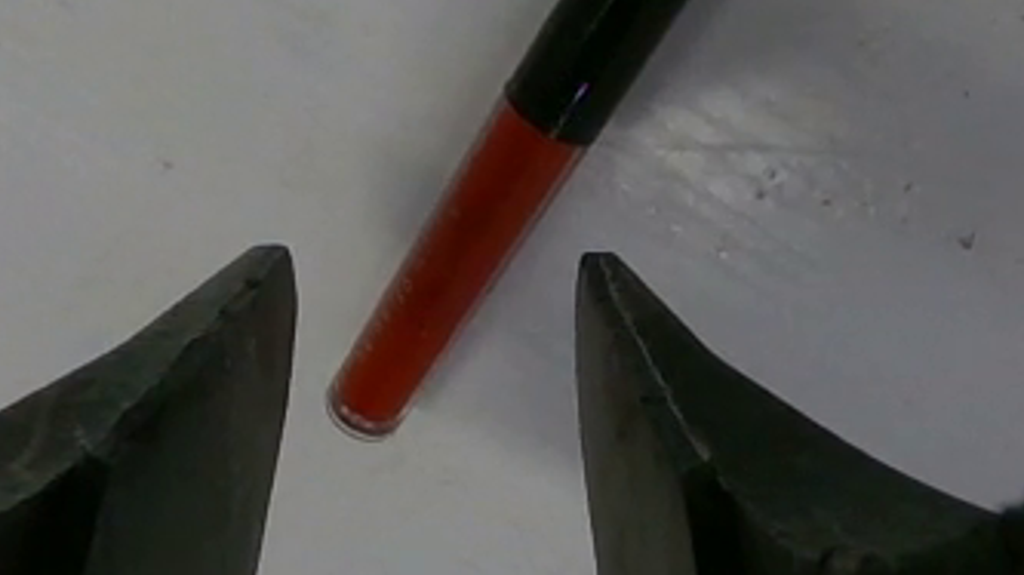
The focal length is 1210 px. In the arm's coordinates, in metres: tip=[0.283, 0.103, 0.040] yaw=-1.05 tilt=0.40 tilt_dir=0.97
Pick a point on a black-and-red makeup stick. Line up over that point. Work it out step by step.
Black-and-red makeup stick: pixel (542, 118)
Spot straight below the gripper: (459, 197)
Offset right in the picture ≈ 0.012 m
Offset up in the picture ≈ 0.015 m
Picture right, in the arm's axes = (cos(yaw), sin(yaw)) = (cos(-1.05), sin(-1.05)) = (0.498, -0.867)
Picture up, in the arm's axes = (-sin(yaw), cos(yaw)) = (0.867, 0.498)
Move = offset right · picture right + offset up · picture up = 0.012 · (0.498, -0.867) + 0.015 · (0.867, 0.498) = (0.019, -0.003) m
Target = tip + move = (0.283, 0.103) + (0.019, -0.003) = (0.302, 0.100) m
Distance to move = √(0.019² + (-0.003)²) = 0.019 m
Lined up before the move (within 0.02 m)? 0.019 < 0.02, so yes
